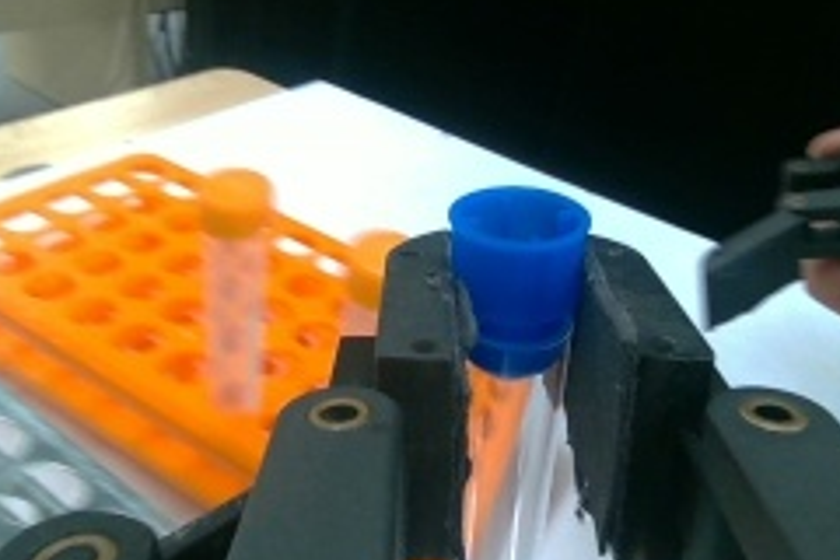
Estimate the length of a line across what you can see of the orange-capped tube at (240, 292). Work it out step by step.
Actual span ≈ 1.7 cm
Edges: (204, 292), (264, 292)
Span in pixels = 264 − 204 = 60 px
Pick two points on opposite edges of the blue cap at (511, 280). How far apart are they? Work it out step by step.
Actual span ≈ 1.5 cm
Edges: (463, 280), (579, 280)
Span in pixels = 579 − 463 = 116 px
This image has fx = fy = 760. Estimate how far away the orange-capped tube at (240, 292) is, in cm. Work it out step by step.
Depth = focal length × actual span ÷ span in pixels = 760 × 1.7 ÷ 60 = 21.5 cm
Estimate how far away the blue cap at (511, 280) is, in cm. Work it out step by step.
Depth = focal length × actual span ÷ span in pixels = 760 × 1.5 ÷ 116 = 9.8 cm
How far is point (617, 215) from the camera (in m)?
0.522
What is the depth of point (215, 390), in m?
0.243
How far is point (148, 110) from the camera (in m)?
0.579
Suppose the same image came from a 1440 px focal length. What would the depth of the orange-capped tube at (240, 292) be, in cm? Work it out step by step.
Depth = focal length × actual span ÷ span in pixels = 1440 × 1.7 ÷ 60 = 40.8 cm
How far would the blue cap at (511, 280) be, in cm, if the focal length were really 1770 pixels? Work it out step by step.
Depth = focal length × actual span ÷ span in pixels = 1770 × 1.5 ÷ 116 = 22.9 cm
